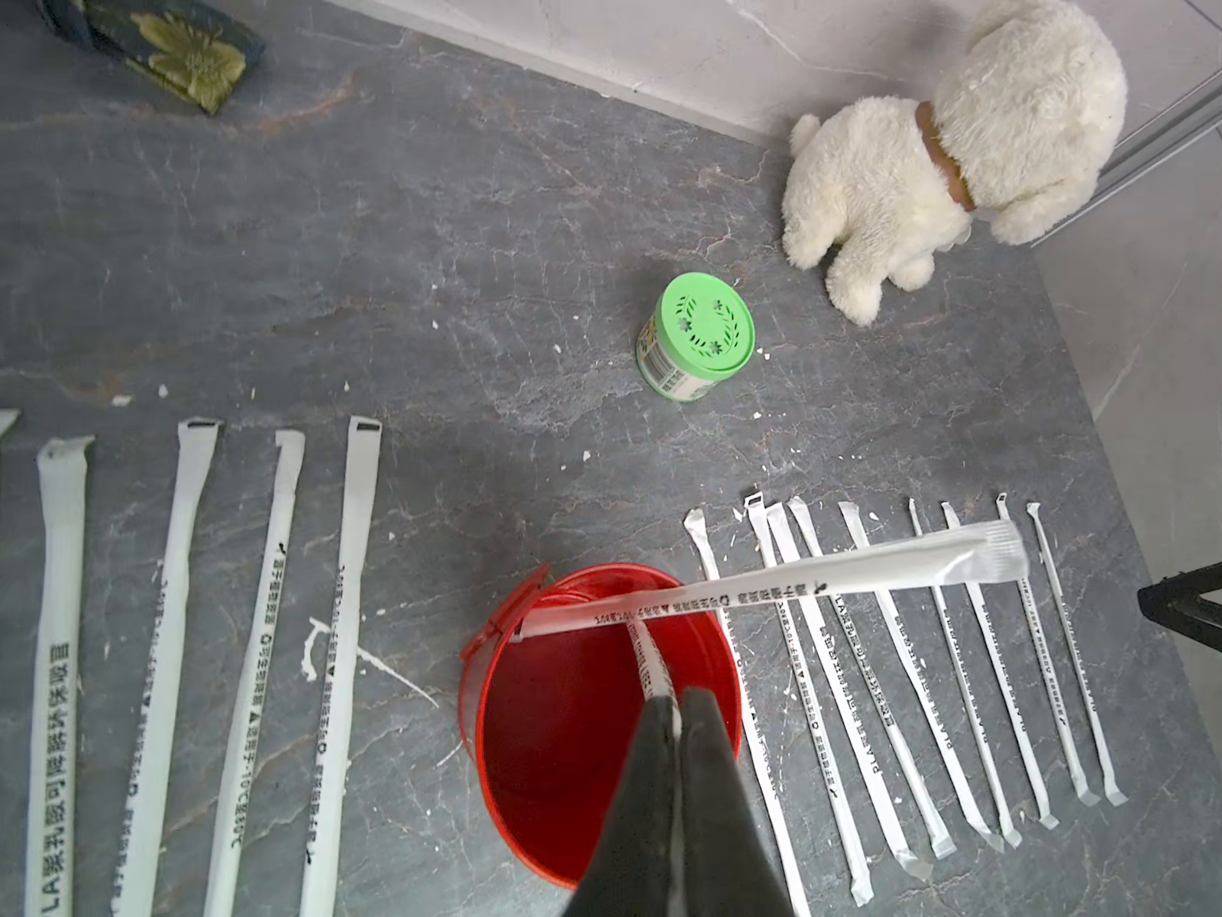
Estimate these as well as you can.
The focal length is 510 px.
The green-lidded jar measures 6.6 cm across.
Looking at the small red can and the green-lidded jar, what sits nearer the lens is the small red can.
From the green-lidded jar at column 696, row 338 to the small red can at column 549, row 761 it is 22.9 cm.
